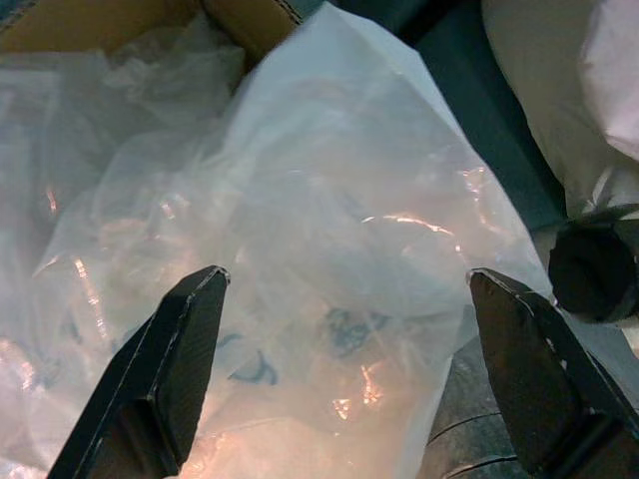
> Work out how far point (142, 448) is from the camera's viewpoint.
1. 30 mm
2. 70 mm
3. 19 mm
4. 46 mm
2
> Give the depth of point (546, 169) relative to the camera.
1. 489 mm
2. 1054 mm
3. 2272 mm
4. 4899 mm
1
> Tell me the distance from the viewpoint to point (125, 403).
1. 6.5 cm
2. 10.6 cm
1
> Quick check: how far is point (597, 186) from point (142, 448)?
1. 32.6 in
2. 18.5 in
2
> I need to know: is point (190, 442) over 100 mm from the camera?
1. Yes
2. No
2
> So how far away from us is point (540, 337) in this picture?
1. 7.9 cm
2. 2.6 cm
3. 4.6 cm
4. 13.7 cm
1
